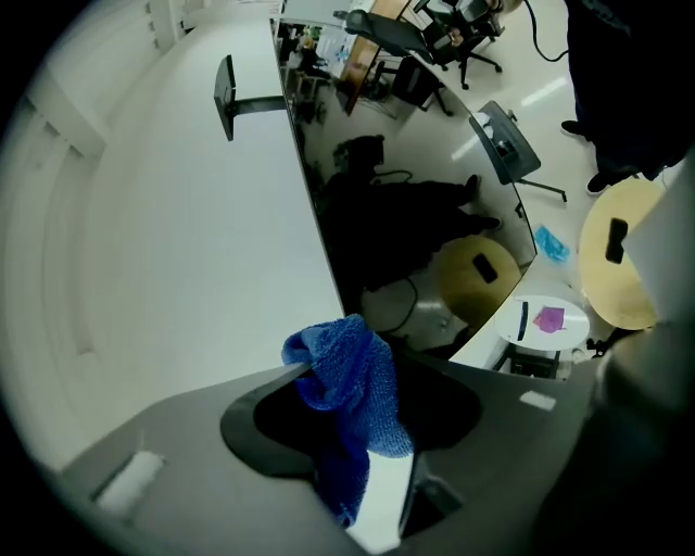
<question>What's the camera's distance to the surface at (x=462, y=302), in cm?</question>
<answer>97.9 centimetres</answer>
